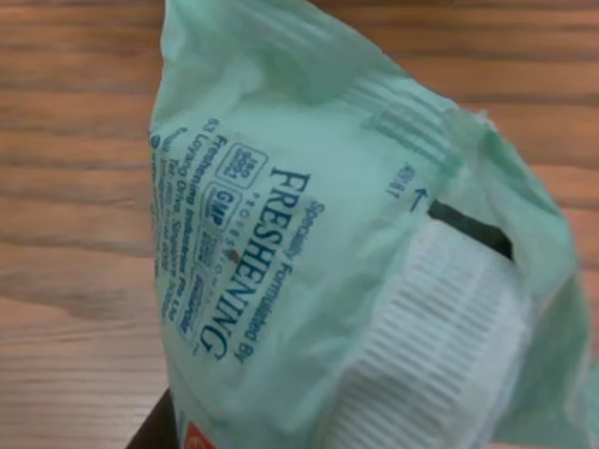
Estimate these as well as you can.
Operator: What's the distance to the surface at x=469, y=198 from the camera position (m)? Answer in a sentence.
Robot: I'd say 0.066 m.
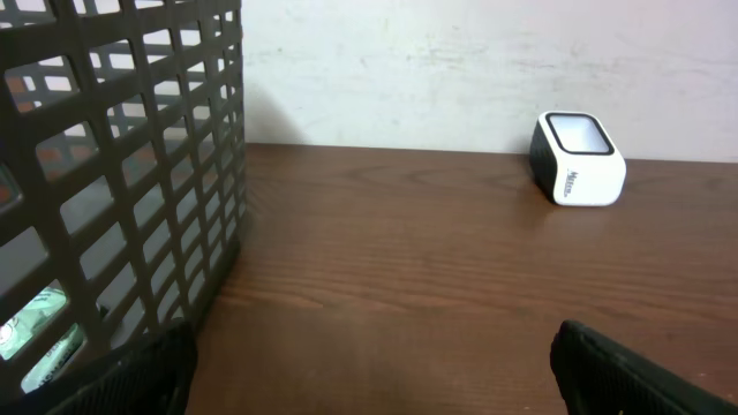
Operator: What's the distance to the surface at x=178, y=271 from the camera position (m)? Answer in a sentence.
Robot: I'd say 0.236 m.
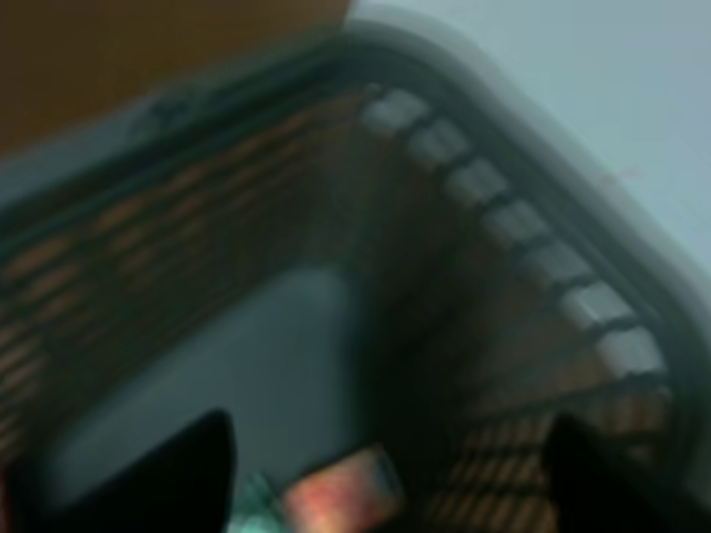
Operator: What's the distance to the surface at x=624, y=339 from the camera position (m)? Answer in a sentence.
Robot: I'd say 0.268 m.
